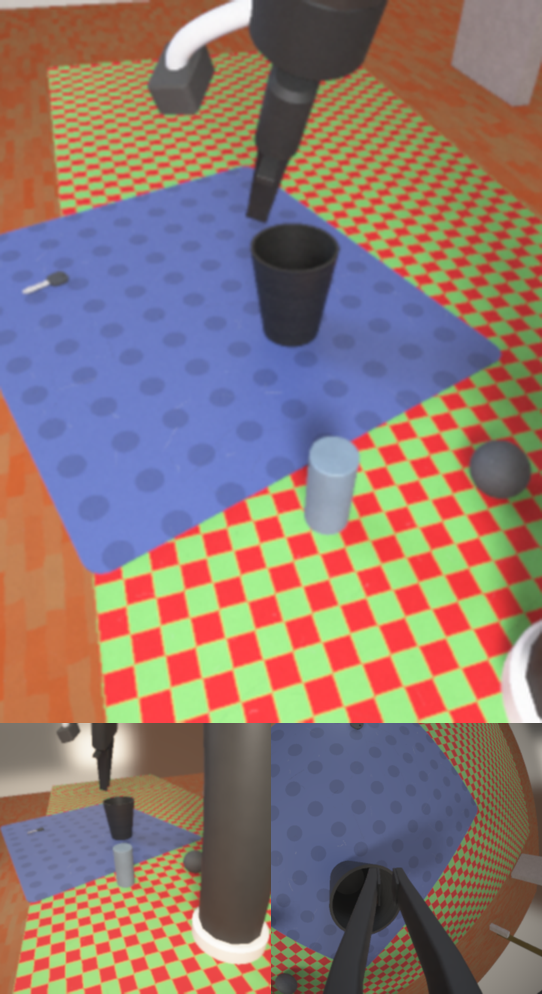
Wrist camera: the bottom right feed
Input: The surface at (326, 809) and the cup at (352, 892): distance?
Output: 12.7 centimeters or so.
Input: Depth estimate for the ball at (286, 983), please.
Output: I'd say 15.5 centimeters.
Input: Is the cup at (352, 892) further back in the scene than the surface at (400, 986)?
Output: No.
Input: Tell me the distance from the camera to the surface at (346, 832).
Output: Roughly 21.6 centimeters.
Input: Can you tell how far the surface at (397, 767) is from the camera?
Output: Around 24.3 centimeters.
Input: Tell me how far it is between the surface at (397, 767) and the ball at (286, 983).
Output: It's about 41.4 centimeters.
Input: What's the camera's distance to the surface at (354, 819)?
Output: About 21.9 centimeters.
